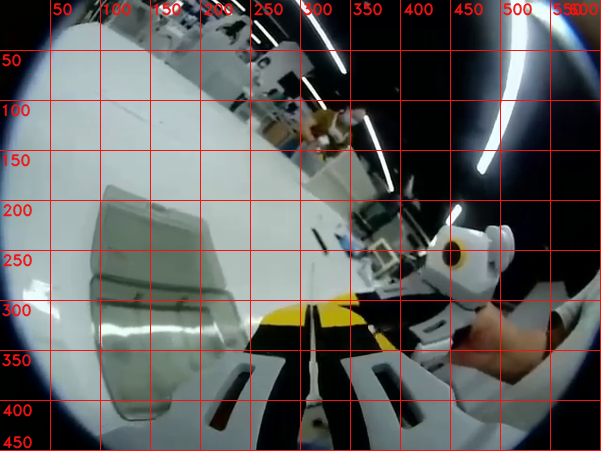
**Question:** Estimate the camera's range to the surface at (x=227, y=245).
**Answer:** 0.327 m

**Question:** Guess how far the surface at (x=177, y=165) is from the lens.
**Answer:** 0.322 m

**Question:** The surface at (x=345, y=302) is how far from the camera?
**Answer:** 0.158 m

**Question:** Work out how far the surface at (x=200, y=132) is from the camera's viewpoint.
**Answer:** 0.485 m

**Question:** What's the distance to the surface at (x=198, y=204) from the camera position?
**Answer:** 0.323 m

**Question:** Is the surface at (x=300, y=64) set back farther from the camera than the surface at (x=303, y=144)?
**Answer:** yes

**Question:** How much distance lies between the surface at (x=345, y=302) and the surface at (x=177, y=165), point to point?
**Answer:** 0.378 m

